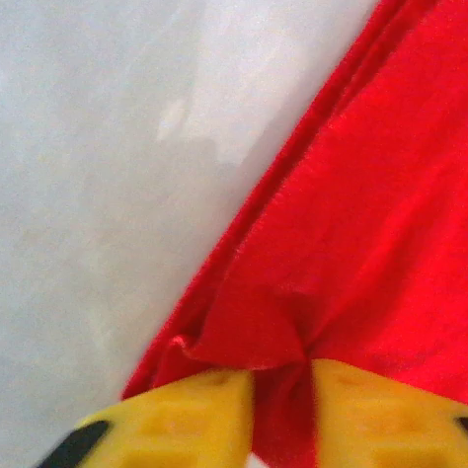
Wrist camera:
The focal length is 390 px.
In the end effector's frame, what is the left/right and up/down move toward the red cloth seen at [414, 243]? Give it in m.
0.03 m to the right, 0.03 m up
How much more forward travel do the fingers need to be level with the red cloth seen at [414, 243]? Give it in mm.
Around 12 mm
